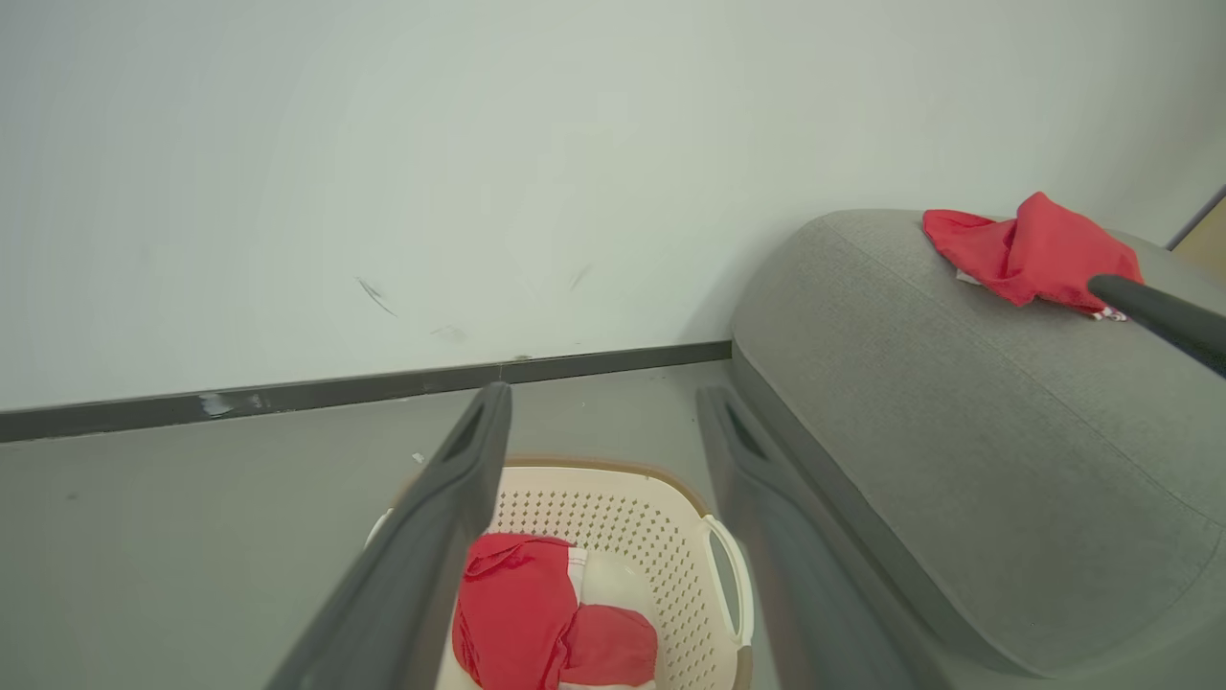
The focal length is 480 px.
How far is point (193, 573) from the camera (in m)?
0.433
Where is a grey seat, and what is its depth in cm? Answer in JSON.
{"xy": [1002, 432], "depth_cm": 41.9}
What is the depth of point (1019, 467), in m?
0.406
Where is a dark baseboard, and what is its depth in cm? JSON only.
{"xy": [147, 413], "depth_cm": 52.2}
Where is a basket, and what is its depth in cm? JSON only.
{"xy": [615, 506], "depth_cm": 48.5}
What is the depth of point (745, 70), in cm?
51.6
